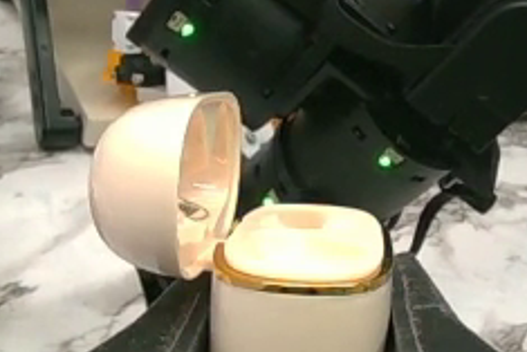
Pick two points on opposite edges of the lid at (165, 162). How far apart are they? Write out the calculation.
True span ≈ 2.5 cm
Opposite edges: (165, 97), (165, 274)
Span in the image = 274 − 97 = 177 px
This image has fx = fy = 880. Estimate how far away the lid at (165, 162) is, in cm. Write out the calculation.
Depth = focal length × true span / span in the image = 880 × 2.5 / 177 = 12.4 cm
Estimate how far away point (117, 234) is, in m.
0.123
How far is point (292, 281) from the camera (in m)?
0.106
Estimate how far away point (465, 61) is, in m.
0.277
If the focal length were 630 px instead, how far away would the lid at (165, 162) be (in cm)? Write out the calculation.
Depth = focal length × true span / span in the image = 630 × 2.5 / 177 = 8.9 cm
